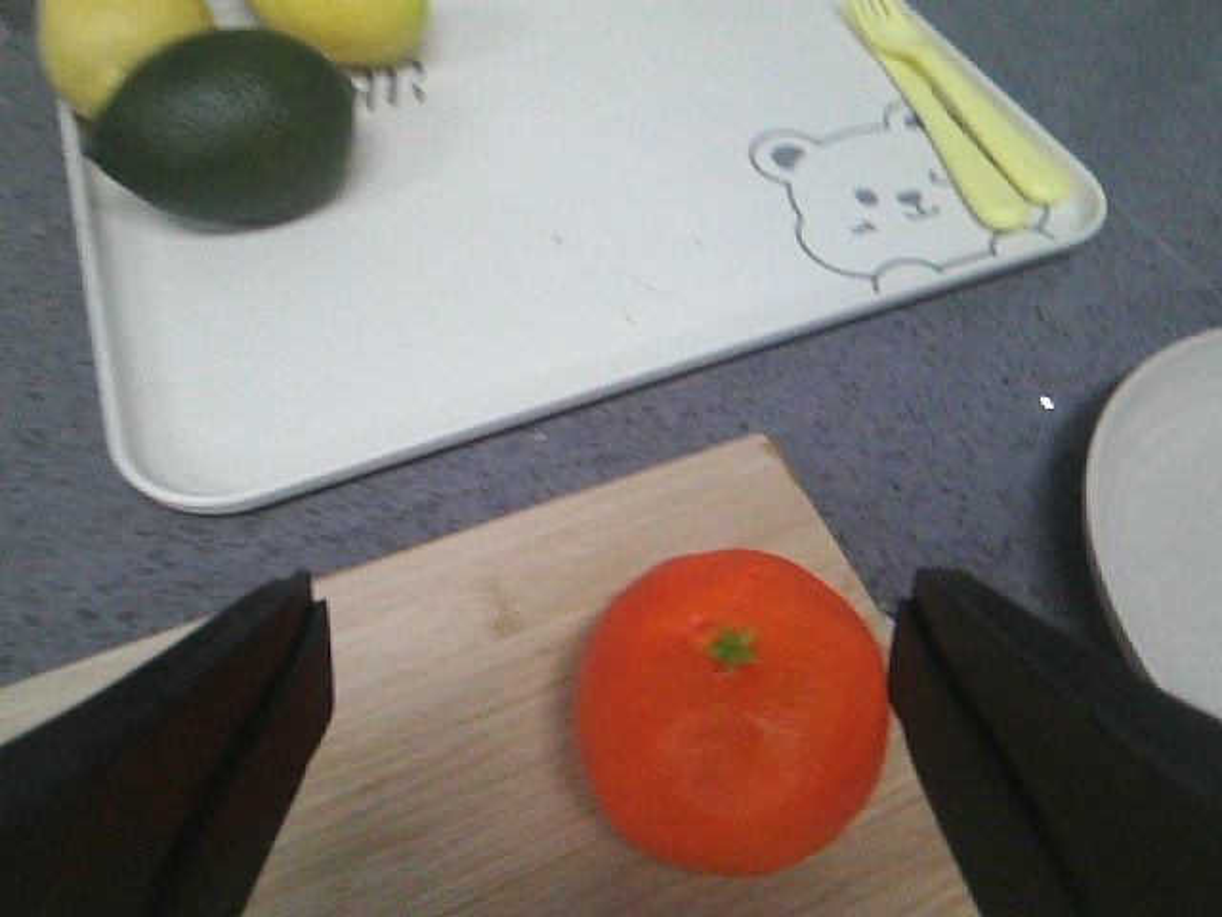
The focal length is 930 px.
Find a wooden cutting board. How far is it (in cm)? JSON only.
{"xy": [443, 803], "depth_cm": 22.5}
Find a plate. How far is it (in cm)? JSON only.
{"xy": [1156, 447], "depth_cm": 31.6}
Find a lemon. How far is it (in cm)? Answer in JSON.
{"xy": [90, 39], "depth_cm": 33.1}
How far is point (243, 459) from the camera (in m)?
0.289
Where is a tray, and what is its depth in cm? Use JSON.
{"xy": [566, 224], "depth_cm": 36.2}
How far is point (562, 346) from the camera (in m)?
0.325
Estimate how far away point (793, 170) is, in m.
0.391
